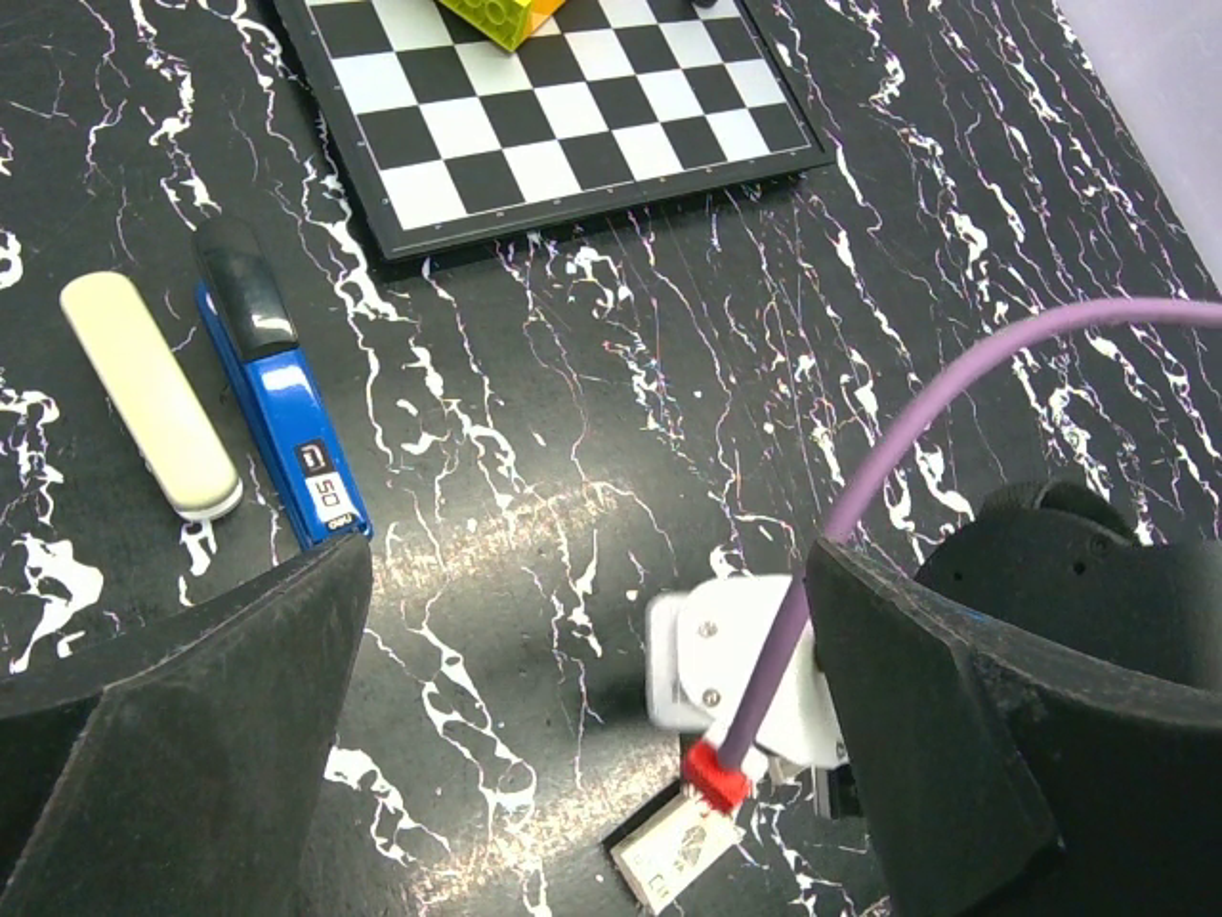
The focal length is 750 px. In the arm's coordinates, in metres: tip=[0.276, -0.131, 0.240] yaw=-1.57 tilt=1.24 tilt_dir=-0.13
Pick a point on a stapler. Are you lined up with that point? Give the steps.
Stapler: pixel (287, 411)
Going straight down, the gripper lands at: (426, 653)
Gap right in the picture ≈ -0.072 m
Gap up in the picture ≈ 0.093 m
Picture right, in the arm's axes = (cos(yaw), sin(yaw)) = (cos(-1.57), sin(-1.57)) = (0.001, -1.000)
Picture up, in the arm's axes = (-sin(yaw), cos(yaw)) = (1.000, 0.001)
Move = gap right * picture right + gap up * picture up = -0.072 * (0.001, -1.000) + 0.093 * (1.000, 0.001) = (0.093, 0.072) m
New position = tip + move = (0.276, -0.131) + (0.093, 0.072) = (0.369, -0.059) m
Length of the move = sqrt(0.093^2 + 0.072^2) = 0.118 m
Lined up (within 0.02 m)? 0.118 >= 0.02, so no
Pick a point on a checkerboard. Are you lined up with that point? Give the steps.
Checkerboard: pixel (573, 115)
Going straight down, the gripper lands at: (426, 653)
Gap right in the picture ≈ 0.056 m
Gap up in the picture ≈ 0.309 m
Picture right, in the arm's axes = (cos(yaw), sin(yaw)) = (cos(-1.57), sin(-1.57)) = (0.001, -1.000)
Picture up, in the arm's axes = (-sin(yaw), cos(yaw)) = (1.000, 0.001)
Move = gap right * picture right + gap up * picture up = 0.056 * (0.001, -1.000) + 0.309 * (1.000, 0.001) = (0.309, -0.056) m
New position = tip + move = (0.276, -0.131) + (0.309, -0.056) = (0.585, -0.187) m
Length of the move = sqrt(0.309^2 + (-0.056)^2) = 0.314 m
Lined up (within 0.02 m)? 0.314 >= 0.02, so no
